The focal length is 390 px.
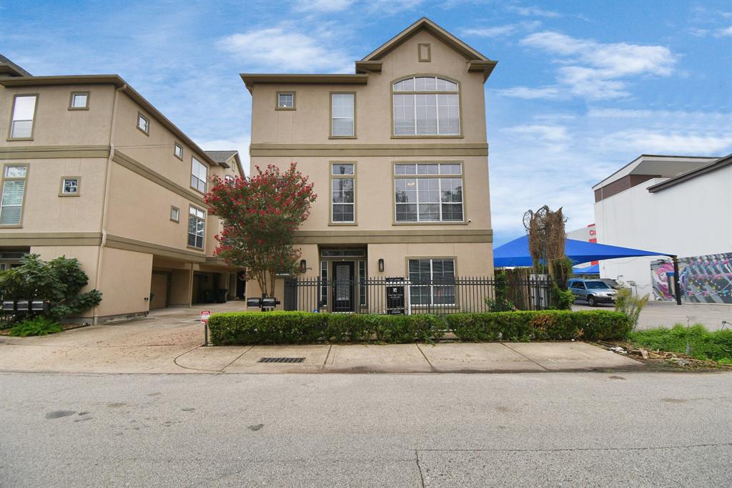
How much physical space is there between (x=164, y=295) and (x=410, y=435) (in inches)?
892

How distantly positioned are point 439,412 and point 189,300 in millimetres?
22334

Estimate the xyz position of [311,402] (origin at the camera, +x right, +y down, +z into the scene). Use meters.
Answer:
(-0.76, 2.19, 5.46)

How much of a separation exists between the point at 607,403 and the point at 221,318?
8.25 metres

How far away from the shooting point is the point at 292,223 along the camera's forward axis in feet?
42.8

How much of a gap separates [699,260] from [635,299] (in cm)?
1955

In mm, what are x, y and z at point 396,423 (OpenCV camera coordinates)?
(355, 2102, 4605)

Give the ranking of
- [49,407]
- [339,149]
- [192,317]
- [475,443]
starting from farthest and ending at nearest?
[192,317]
[339,149]
[49,407]
[475,443]

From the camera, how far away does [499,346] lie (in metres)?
9.63

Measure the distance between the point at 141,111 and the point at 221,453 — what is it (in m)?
18.0

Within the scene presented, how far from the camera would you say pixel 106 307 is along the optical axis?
592 inches

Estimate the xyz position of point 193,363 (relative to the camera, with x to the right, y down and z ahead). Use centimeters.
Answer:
(-358, 248, 816)

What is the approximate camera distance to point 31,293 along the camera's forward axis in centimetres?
1302

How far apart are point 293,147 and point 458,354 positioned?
9.89 meters

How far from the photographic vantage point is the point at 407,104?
15.6m

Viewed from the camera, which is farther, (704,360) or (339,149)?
(339,149)

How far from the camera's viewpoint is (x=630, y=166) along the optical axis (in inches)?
1320

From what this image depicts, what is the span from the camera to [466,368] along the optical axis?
7.64 meters

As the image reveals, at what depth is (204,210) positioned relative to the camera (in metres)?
24.3

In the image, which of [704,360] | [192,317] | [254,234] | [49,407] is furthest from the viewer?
[192,317]

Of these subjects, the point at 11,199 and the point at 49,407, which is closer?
the point at 49,407

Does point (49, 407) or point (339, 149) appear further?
point (339, 149)

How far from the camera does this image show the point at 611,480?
3.28 metres
